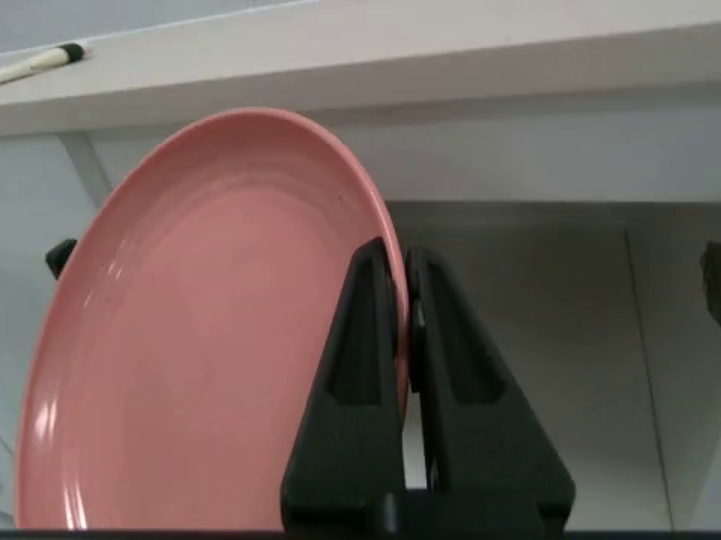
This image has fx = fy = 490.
* **point x=194, y=83 depth:** 0.209 m
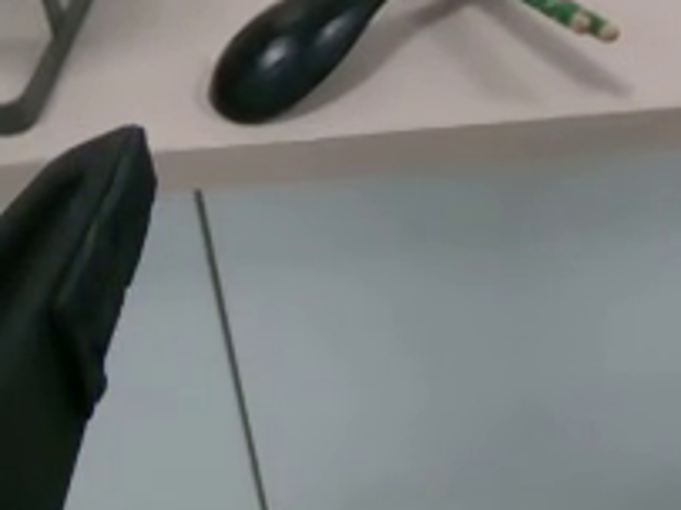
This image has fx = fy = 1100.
* **point x=394, y=347 depth:** 0.445 m
